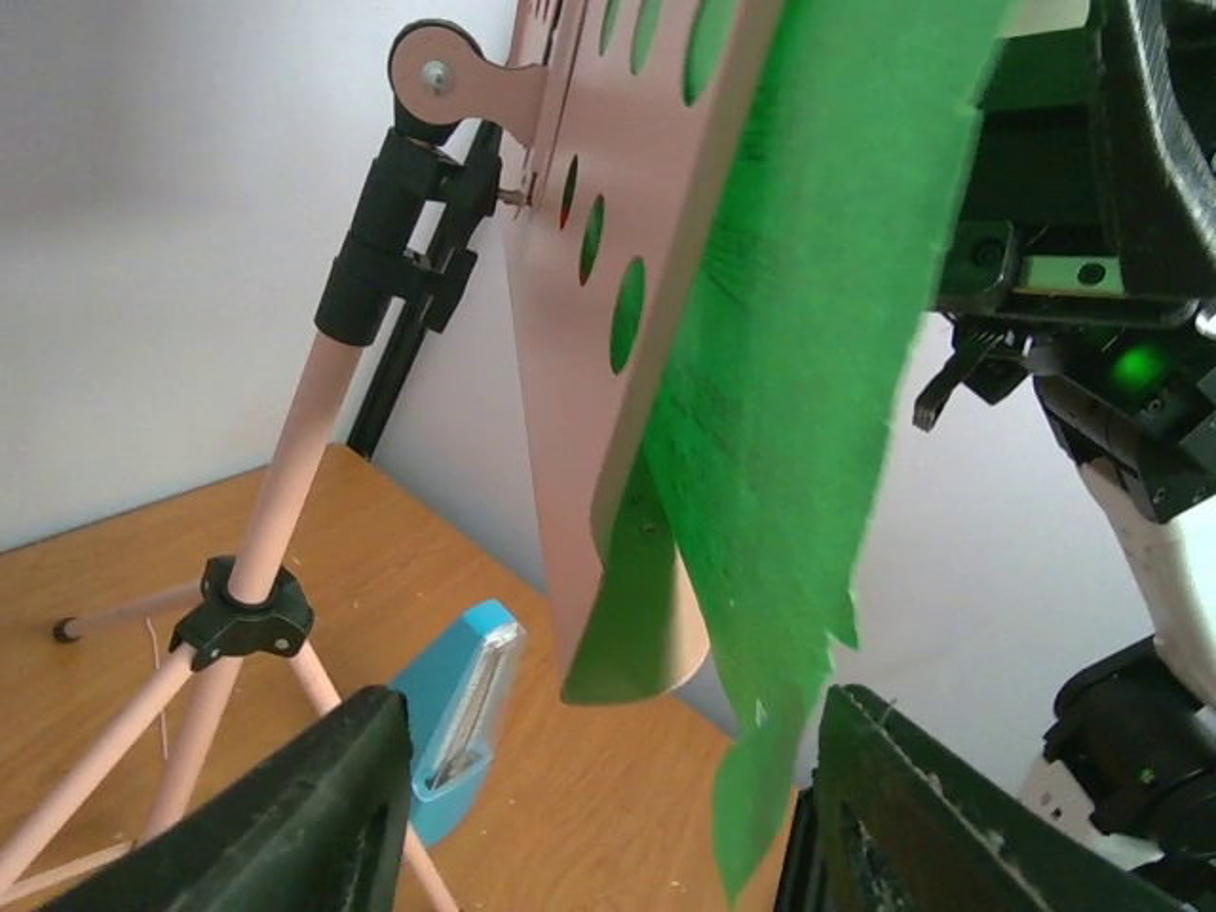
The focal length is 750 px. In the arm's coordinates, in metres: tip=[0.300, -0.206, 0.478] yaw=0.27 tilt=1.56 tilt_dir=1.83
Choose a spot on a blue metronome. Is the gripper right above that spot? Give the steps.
Blue metronome: pixel (458, 684)
Where the gripper would land: below the image
Offset right in the image ≈ 0.038 m
Offset up in the image ≈ 0.325 m
Image right, in the arm's axes = (cos(yaw), sin(yaw)) = (cos(0.27), sin(0.27)) = (0.964, 0.267)
Image up, in the arm's axes = (-sin(yaw), cos(yaw)) = (-0.267, 0.964)
Move = offset right · image right + offset up · image up = 0.038 · (0.964, 0.267) + 0.325 · (-0.267, 0.964) = (-0.050, 0.323) m
Target = tip + move = (0.300, -0.206) + (-0.050, 0.323) = (0.250, 0.117) m
Distance to move = √((-0.050)² + 0.323²) = 0.327 m
Lined up (within 0.02 m)? 0.327 ≥ 0.02, so no
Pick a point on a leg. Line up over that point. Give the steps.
Leg: pixel (73, 789)
Where the gripper would land: below the image
Offset right in the image ≈ -0.120 m
Offset up in the image ≈ 0.151 m
Image right, in the arm's axes = (cos(yaw), sin(yaw)) = (cos(0.27), sin(0.27)) = (0.964, 0.267)
Image up, in the arm's axes = (-sin(yaw), cos(yaw)) = (-0.267, 0.964)
Move = offset right · image right + offset up · image up = -0.120 · (0.964, 0.267) + 0.151 · (-0.267, 0.964) = (-0.156, 0.114) m
Target = tip + move = (0.300, -0.206) + (-0.156, 0.114) = (0.144, -0.092) m
Distance to move = √((-0.156)² + 0.114²) = 0.193 m
Already lined up (within 0.02 m)? 0.193 ≥ 0.02, so no
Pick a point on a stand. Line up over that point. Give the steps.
Stand: pixel (255, 608)
Where the gripper would land: below the image
Offset right in the image ≈ -0.085 m
Offset up in the image ≈ 0.207 m
Image right, in the arm's axes = (cos(yaw), sin(yaw)) = (cos(0.27), sin(0.27)) = (0.964, 0.267)
Image up, in the arm's axes = (-sin(yaw), cos(yaw)) = (-0.267, 0.964)
Move = offset right · image right + offset up · image up = -0.085 · (0.964, 0.267) + 0.207 · (-0.267, 0.964) = (-0.137, 0.177) m
Target = tip + move = (0.300, -0.206) + (-0.137, 0.177) = (0.163, -0.029) m
Distance to move = √((-0.137)² + 0.177²) = 0.224 m
Already lined up (within 0.02 m)? 0.224 ≥ 0.02, so no
